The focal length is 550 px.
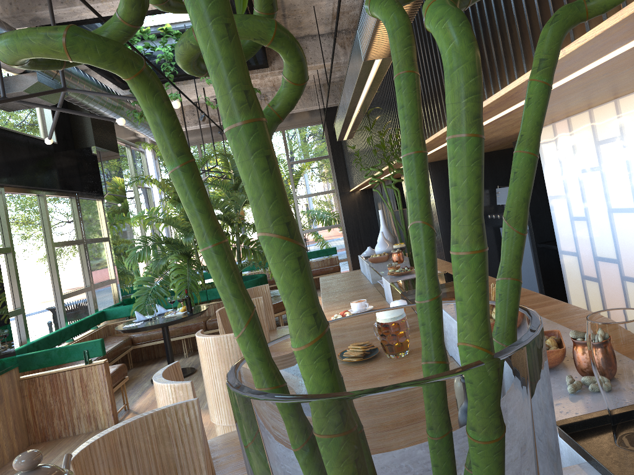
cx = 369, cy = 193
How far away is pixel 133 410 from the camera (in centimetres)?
569

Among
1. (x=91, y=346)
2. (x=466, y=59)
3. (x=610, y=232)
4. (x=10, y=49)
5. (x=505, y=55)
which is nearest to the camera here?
(x=466, y=59)

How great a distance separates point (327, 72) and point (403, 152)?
1096 centimetres

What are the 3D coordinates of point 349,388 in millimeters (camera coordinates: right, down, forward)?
(-16, 156, 441)

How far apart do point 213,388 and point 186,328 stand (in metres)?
5.11

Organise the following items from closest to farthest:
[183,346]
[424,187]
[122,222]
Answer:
[424,187] < [183,346] < [122,222]

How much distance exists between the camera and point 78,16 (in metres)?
5.34

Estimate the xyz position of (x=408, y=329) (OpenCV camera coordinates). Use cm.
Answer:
(3, 11, 45)

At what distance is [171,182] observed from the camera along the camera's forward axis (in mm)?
8692

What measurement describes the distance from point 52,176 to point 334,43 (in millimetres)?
4497

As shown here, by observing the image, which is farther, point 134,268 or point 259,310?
point 134,268

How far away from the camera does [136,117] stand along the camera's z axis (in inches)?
303

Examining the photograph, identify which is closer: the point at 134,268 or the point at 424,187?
the point at 424,187

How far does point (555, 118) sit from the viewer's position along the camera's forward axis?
3981mm

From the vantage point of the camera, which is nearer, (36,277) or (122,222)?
(36,277)

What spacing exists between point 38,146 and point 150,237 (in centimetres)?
224

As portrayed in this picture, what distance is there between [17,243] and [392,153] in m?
4.92

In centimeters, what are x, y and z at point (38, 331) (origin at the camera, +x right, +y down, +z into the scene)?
(-395, 165, 655)

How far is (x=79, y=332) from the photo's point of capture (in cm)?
716

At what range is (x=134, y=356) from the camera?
8083mm

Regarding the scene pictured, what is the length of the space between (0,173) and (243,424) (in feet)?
23.2

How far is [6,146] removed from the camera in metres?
6.32

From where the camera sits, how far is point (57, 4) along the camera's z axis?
513 cm
